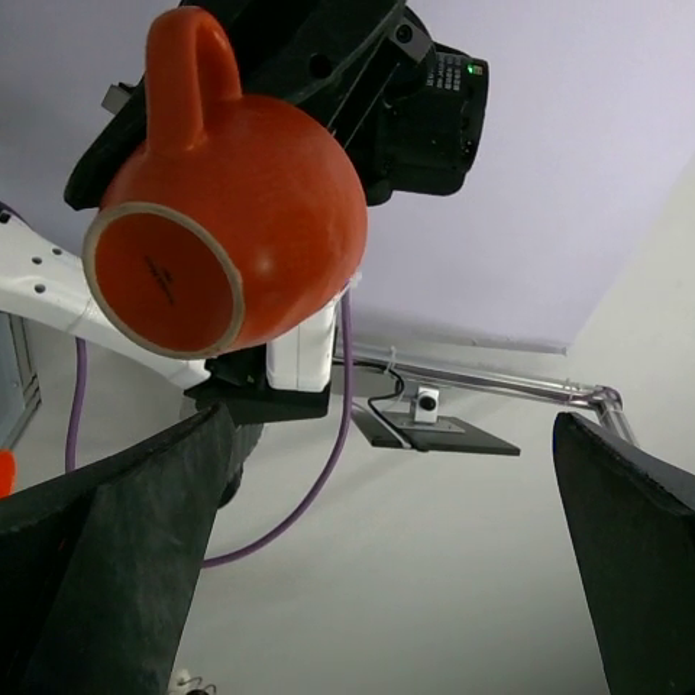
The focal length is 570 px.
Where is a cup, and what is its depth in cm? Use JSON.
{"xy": [226, 232], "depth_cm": 11.8}
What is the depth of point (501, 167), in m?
0.751
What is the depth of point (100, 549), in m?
0.088
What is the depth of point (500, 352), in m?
0.980
